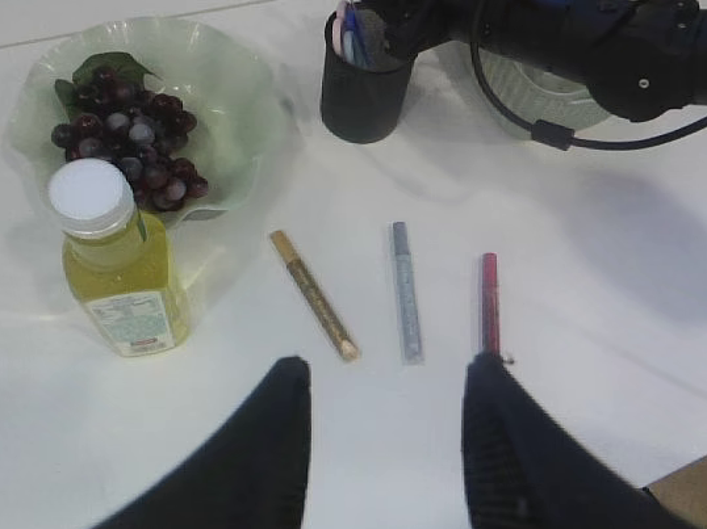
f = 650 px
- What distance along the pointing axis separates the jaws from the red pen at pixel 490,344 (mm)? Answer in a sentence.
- The along-axis distance from the fingertips to the red pen at pixel 490,344 works out to 367 millimetres.
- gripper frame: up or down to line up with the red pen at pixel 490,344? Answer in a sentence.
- In gripper coordinates, the vertical direction toward the red pen at pixel 490,344 is down.
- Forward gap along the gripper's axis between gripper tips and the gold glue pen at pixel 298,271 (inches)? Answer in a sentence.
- Projected onto the approach axis, the distance from the fingertips to the gold glue pen at pixel 298,271 comes to 15.6 inches.
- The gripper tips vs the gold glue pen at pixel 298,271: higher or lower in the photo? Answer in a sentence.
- The gripper tips are lower in the photo.
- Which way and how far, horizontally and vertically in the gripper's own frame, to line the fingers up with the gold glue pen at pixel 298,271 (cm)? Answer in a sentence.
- Aligning the claw with the gold glue pen at pixel 298,271 in the tool frame takes 7.0 centimetres to the left and 15.5 centimetres down.
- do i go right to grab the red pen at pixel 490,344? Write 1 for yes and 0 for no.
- 1
